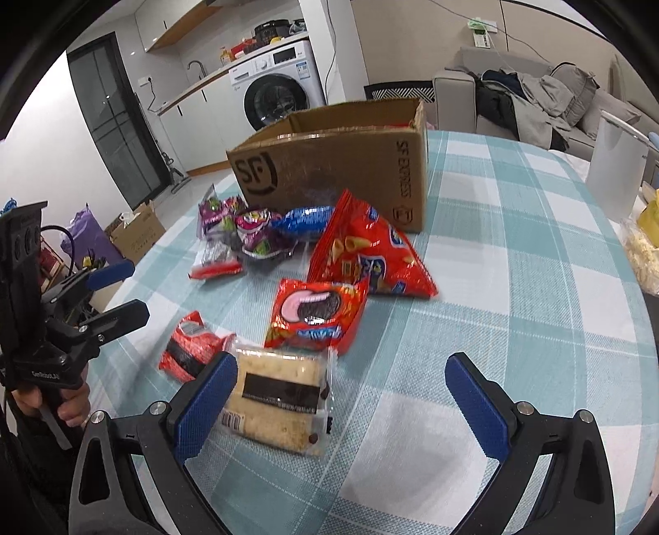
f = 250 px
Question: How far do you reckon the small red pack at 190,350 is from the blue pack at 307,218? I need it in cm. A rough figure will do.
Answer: approx 17 centimetres

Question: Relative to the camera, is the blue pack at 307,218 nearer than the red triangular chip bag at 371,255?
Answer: Nope.

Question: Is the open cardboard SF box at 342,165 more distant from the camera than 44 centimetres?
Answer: Nope.

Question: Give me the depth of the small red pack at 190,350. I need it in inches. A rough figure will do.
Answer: Maybe 7 inches.

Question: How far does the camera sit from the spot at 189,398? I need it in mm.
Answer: The depth is 69 millimetres.

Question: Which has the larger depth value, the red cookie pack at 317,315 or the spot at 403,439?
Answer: Probably the red cookie pack at 317,315.

